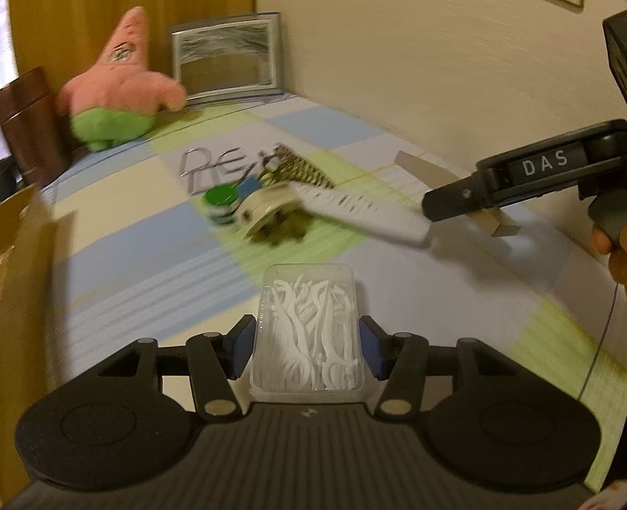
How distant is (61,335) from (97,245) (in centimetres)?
10.3

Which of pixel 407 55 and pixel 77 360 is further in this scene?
pixel 407 55

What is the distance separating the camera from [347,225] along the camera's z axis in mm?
259

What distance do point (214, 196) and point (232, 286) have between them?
0.079 metres

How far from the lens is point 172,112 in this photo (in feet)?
1.563

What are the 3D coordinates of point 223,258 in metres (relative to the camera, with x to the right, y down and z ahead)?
(-0.071, 0.003, 0.232)

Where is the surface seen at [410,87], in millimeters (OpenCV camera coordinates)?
(131, -224, 343)

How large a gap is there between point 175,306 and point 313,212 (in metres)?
0.137

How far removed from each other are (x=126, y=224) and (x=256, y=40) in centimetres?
41.3

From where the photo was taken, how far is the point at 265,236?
0.814 feet

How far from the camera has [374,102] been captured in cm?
40.7

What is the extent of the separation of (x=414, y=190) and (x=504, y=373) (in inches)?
10.12

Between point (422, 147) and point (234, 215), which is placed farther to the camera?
point (422, 147)

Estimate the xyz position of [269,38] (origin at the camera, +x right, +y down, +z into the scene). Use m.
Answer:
(-0.079, -0.395, 0.443)

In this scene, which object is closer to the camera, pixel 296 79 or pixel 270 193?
pixel 270 193

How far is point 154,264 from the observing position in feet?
0.739

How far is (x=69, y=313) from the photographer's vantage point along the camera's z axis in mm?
185

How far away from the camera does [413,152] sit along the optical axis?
1.198 feet

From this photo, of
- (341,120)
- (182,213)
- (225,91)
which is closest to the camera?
(182,213)

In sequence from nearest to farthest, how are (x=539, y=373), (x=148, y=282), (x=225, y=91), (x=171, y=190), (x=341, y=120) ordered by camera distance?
(x=539, y=373)
(x=148, y=282)
(x=171, y=190)
(x=341, y=120)
(x=225, y=91)

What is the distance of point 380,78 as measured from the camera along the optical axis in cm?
37.3

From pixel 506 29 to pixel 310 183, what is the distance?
28.1 cm

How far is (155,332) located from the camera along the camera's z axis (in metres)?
0.182
